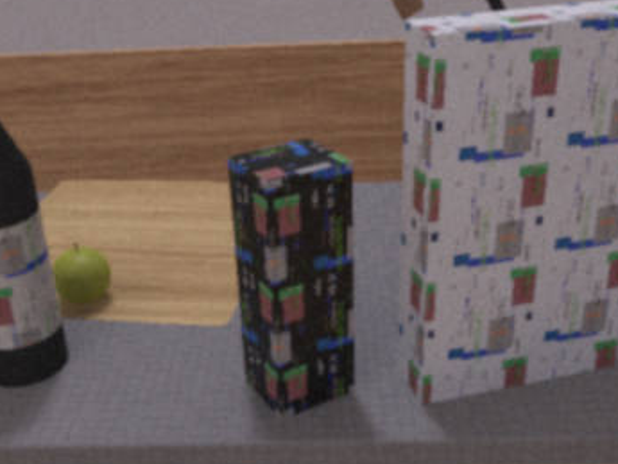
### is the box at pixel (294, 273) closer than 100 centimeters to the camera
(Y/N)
Y

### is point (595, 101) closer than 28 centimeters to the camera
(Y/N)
N

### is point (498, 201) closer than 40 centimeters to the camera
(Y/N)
N

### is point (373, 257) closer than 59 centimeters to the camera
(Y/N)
N

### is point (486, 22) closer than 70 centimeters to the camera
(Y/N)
Y

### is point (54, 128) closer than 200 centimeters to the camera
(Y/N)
Y

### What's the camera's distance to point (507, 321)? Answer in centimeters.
64.3

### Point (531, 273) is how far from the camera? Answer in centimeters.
62.9

